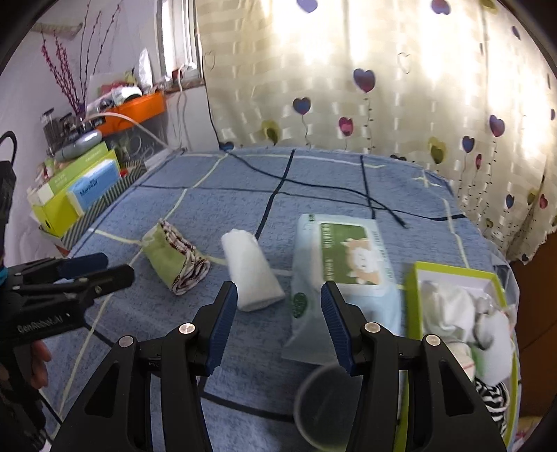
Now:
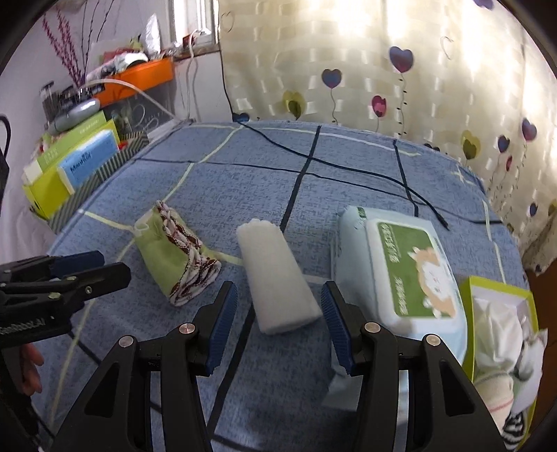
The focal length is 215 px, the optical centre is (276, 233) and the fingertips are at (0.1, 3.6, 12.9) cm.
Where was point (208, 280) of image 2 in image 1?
[200, 276]
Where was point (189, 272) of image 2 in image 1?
[186, 268]
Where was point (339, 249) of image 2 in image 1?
[295, 247]
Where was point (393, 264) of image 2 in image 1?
[326, 249]
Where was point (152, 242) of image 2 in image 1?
[157, 249]
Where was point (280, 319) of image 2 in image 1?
[253, 300]
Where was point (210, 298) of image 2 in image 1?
[202, 289]
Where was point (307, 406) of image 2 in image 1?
[275, 366]
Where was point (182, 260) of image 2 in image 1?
[181, 259]
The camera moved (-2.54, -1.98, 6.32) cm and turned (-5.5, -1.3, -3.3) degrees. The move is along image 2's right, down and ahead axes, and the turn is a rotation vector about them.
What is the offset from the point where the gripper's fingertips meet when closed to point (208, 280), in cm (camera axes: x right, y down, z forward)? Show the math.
Match in image 1: (200, 276)
Lens distortion: small
With the camera's turn undone = (200, 276) rotated by (5.5, 1.3, 3.3) degrees = (205, 250)
Parallax in y = 250 - 280 = -30 px
Pixels from centre = 250 - 233 = 17 px
Depth = (focal length * move down - pixels from centre * move ahead) / parallax = (215 * (-1.98) - 17 * 6.32) / (-30) = (-425.7 - 107.44) / (-30) = -533.14 / (-30) = 17.8 cm
Right of the camera: about -6.0 cm
Down from the camera: about 4.2 cm
From the fingertips = (right, down, depth) - fingertips = (-6.0, 4.2, 17.8) - (0.1, 3.6, 12.9) = (-6.1, 0.6, 4.9) cm
Between the fingers? no
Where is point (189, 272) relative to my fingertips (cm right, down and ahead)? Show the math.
Match in image 1: (186, 268)
Lens distortion: small
With the camera's turn undone = (186, 268) rotated by (5.5, 1.3, 3.3) degrees = (191, 242)
Parallax in y = 242 - 272 = -30 px
Pixels from centre = 242 - 233 = 9 px
Depth = (focal length * move down - pixels from centre * move ahead) / parallax = (215 * (-1.98) - 9 * 6.32) / (-30) = (-425.7 - 56.88) / (-30) = -482.58 / (-30) = 16.1 cm
Right of the camera: about -7.0 cm
Down from the camera: about 3.2 cm
From the fingertips = (right, down, depth) - fingertips = (-7.0, 3.2, 16.1) - (0.1, 3.6, 12.9) = (-7.1, -0.4, 3.2) cm
Between the fingers? no
